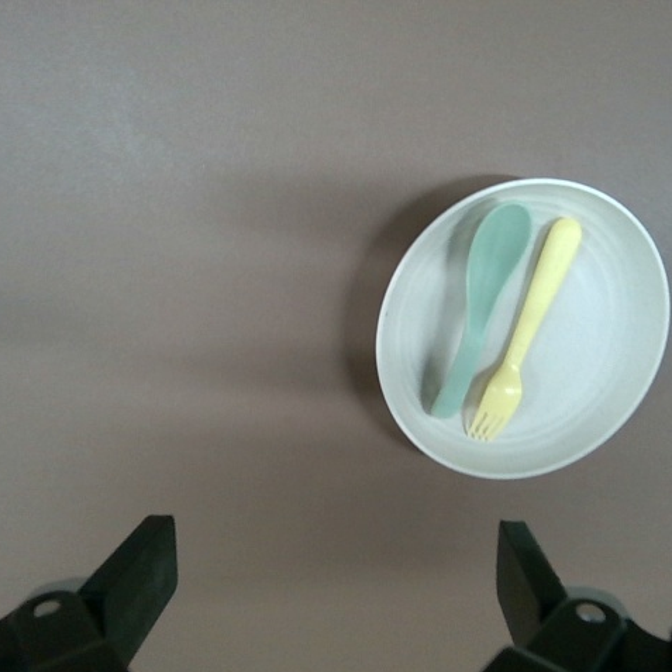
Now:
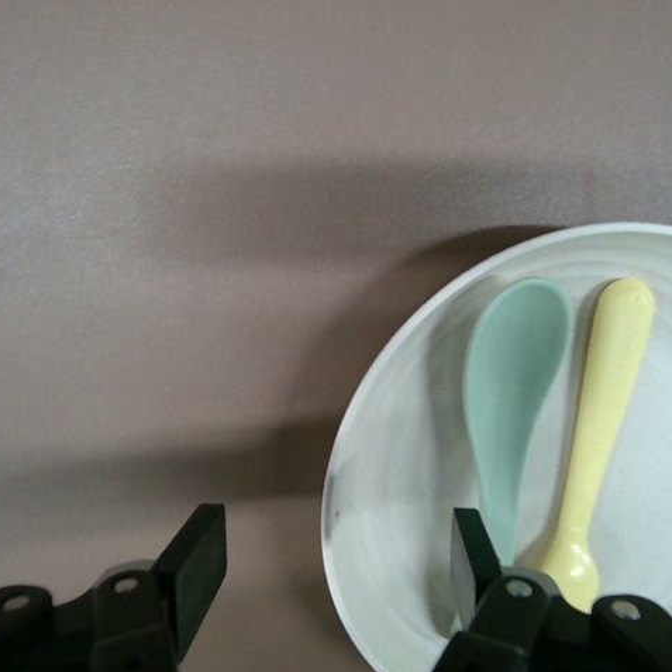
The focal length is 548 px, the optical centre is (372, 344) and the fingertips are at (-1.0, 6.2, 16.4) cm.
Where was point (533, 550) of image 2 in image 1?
[487, 372]
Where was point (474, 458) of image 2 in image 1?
[465, 302]
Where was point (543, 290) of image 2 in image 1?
[519, 212]
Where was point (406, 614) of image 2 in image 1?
[409, 392]
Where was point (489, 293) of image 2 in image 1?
[490, 209]
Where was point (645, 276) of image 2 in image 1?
[579, 219]
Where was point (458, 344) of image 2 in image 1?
[468, 235]
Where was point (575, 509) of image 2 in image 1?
[517, 349]
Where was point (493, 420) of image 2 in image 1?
[480, 284]
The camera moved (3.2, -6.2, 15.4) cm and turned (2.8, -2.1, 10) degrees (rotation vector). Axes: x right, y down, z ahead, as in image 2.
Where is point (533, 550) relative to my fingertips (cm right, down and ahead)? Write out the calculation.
Match in image 1: (487, 372)
Lens distortion: small
Corrected for the turn = (487, 372) rotated by (-2.8, 2.1, -10) degrees = (514, 377)
Disparity in y = 377 − 550 = -173 px
Pixels from centre = 377 − 344 = 33 px
Depth = (focal length × move down − pixels from centre × move ahead) / disparity = (548 × (-6.2) − 33 × 15.4) / (-173) = (-3397.6 − 508.2) / (-173) = -3905.8 / (-173) = 22.6 cm
Right of the camera = (x − centre x) × depth / focal length = (533 − 372) × 22.6 / 548 = 6.6 cm
Down from the camera = (y − centre y) × depth / focal length = (550 − 344) × 22.6 / 548 = 8.5 cm
Offset = (right, down, depth) − fingertips = (6.6, 8.5, 22.6) − (-1.0, 6.2, 16.4) = (7.6, 2.3, 6.2) cm
Is that point where the fingertips would close? no
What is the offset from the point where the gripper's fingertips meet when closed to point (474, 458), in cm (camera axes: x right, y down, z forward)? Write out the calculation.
Match in image 1: (465, 302)
Lens distortion: small
Corrected for the turn = (465, 302) rotated by (-2.8, 2.1, -10) degrees = (479, 311)
Disparity in y = 311 − 458 = -147 px
Pixels from centre = 311 − 344 = -33 px
Depth = (focal length × move down − pixels from centre × move ahead) / disparity = (548 × (-6.2) − (-33) × 15.4) / (-147) = (-3397.6 − (-508.2)) / (-147) = -2889.4 / (-147) = 19.7 cm
Right of the camera = (x − centre x) × depth / focal length = (474 − 372) × 19.7 / 548 = 3.7 cm
Down from the camera = (y − centre y) × depth / focal length = (458 − 344) × 19.7 / 548 = 4.1 cm
Offset = (right, down, depth) − fingertips = (3.7, 4.1, 19.7) − (-1.0, 6.2, 16.4) = (4.7, -2.1, 3.3) cm
Is that point where the fingertips would close? no
